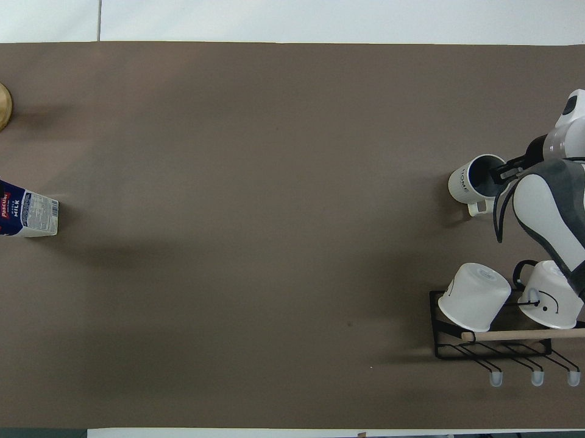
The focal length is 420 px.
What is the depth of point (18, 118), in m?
0.882
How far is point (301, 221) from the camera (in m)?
0.853
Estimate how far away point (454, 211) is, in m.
0.852
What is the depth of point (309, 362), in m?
0.824
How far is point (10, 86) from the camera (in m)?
0.888
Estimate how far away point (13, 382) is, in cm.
81.5
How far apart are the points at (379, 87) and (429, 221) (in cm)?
30.2
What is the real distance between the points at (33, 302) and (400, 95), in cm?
86.4
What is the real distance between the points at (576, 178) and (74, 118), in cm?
88.2
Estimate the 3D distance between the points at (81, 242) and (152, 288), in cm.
17.0
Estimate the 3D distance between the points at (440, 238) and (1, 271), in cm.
89.1
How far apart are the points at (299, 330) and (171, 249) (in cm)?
30.6
